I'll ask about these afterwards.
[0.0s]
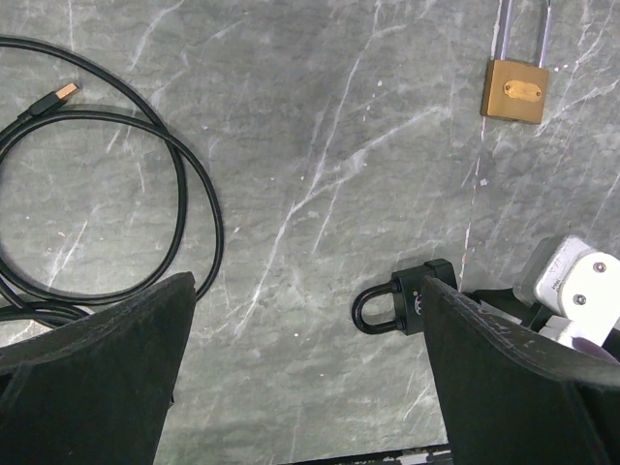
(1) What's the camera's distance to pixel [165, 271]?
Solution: Roughly 30.4 centimetres from the viewpoint.
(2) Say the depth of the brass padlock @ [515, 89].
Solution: I'd say 33.8 centimetres.
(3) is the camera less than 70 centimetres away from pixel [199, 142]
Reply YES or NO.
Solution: YES
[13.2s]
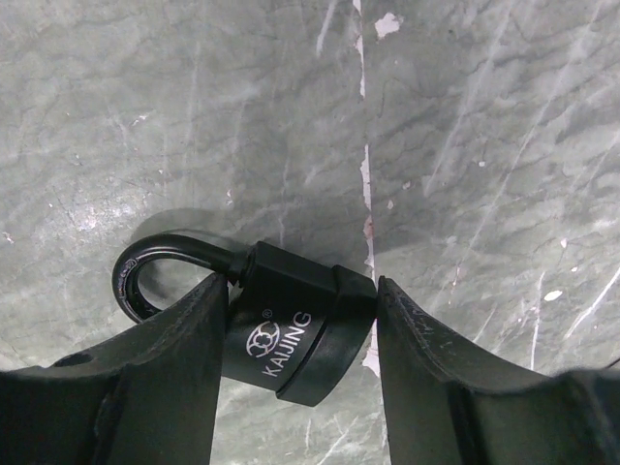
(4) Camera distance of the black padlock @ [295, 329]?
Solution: Estimated at 14.5 centimetres.
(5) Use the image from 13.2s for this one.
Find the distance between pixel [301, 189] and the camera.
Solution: It's roughly 14.8 centimetres from the lens.
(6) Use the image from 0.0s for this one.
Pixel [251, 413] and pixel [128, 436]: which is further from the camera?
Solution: Pixel [251, 413], it's more distant.
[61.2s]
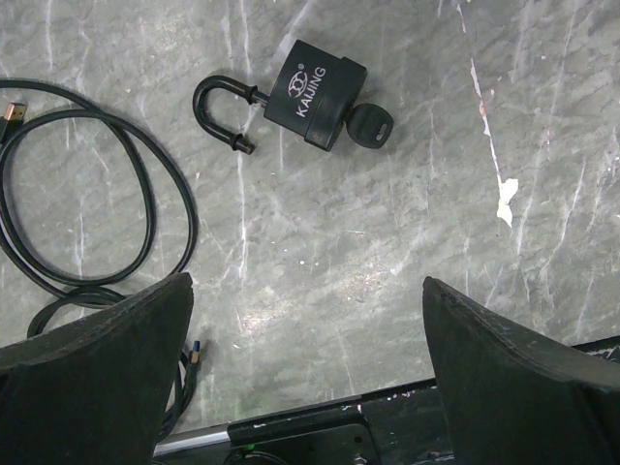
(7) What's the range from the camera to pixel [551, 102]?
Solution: Close to 26.6 centimetres.
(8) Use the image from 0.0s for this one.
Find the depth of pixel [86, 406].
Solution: 8.4 centimetres or so.
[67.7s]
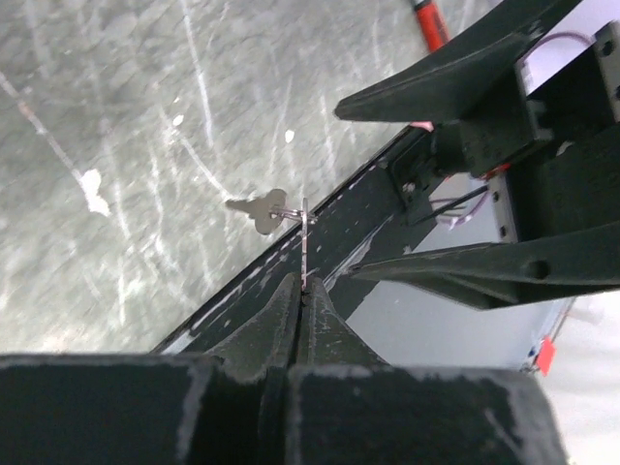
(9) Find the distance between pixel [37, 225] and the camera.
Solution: It's roughly 27.6 centimetres from the lens.
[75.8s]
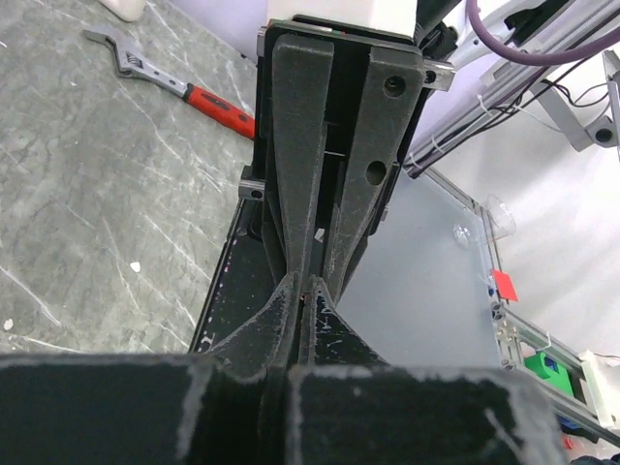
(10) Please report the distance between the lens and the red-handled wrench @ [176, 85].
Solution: I'd say 53.0 centimetres.
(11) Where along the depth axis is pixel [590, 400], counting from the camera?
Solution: It's roughly 79.9 centimetres from the lens.
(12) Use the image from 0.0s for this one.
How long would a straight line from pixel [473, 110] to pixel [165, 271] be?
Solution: Looks like 27.9 centimetres.
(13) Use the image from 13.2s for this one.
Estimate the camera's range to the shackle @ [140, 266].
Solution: Somewhere near 14.9 centimetres.
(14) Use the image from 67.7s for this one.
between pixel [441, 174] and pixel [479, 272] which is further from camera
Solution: Pixel [441, 174] lies farther out.
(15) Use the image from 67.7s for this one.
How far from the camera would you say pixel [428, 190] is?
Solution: Its depth is about 52.1 centimetres.
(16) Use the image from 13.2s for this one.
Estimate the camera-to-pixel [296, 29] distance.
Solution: 12.3 centimetres or so.
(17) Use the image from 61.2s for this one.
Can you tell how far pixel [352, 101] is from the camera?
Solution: About 26.5 centimetres.
